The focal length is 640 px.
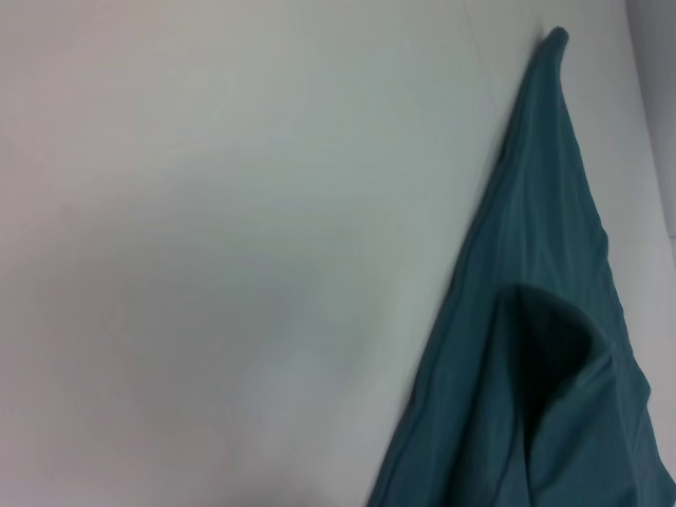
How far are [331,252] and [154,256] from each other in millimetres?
70

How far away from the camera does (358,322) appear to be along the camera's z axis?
20.7cm

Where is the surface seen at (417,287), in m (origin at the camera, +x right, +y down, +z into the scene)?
(0.033, 0.012, 0.246)

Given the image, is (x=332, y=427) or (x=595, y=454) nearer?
(x=332, y=427)

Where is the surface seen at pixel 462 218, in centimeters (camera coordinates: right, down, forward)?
(5.9, -1.8, 29.2)

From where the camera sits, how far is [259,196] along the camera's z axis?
0.170 metres

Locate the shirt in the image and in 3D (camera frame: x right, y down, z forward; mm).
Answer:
(549,318), at (99, 27, 293)

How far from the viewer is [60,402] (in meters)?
0.117

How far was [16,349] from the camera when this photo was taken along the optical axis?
11.1 cm

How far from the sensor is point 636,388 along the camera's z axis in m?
0.596

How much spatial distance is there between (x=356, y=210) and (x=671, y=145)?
31.54 inches

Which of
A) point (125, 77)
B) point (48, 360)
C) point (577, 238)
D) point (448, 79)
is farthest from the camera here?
point (577, 238)

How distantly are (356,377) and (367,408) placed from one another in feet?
0.038

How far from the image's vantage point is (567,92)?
0.486m

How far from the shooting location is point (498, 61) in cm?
35.8

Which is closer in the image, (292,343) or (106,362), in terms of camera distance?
(106,362)

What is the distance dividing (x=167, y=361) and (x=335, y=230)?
78mm

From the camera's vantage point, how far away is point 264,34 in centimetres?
17.9
